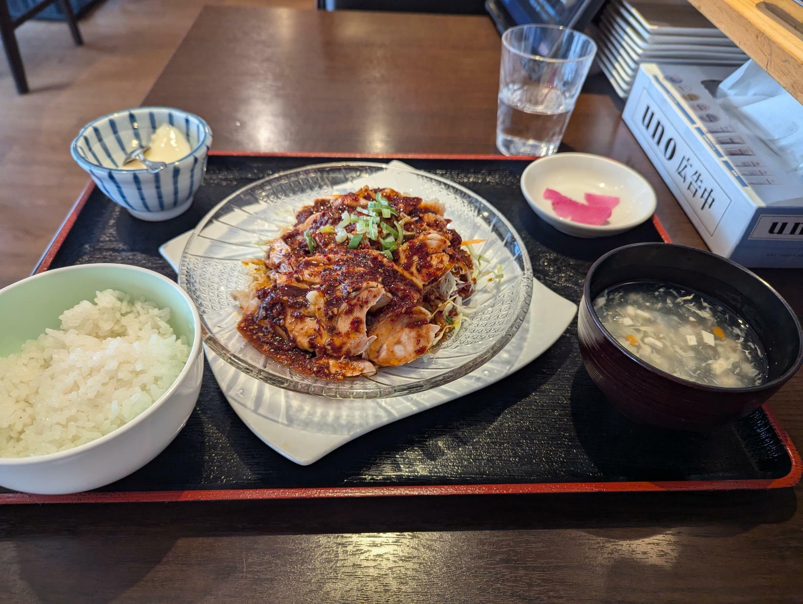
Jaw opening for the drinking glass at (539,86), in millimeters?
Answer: I'd say 66 millimeters.
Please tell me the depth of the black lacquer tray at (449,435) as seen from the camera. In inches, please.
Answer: Estimated at 12.7 inches.
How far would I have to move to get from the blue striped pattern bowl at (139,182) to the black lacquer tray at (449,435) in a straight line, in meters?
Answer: Roughly 0.249 meters.
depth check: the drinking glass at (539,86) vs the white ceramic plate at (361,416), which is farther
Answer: That would be the drinking glass.
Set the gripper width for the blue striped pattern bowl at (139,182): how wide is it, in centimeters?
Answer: I'd estimate 9.0 centimeters.
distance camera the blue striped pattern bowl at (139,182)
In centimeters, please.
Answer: Depth: 39.5 centimeters.
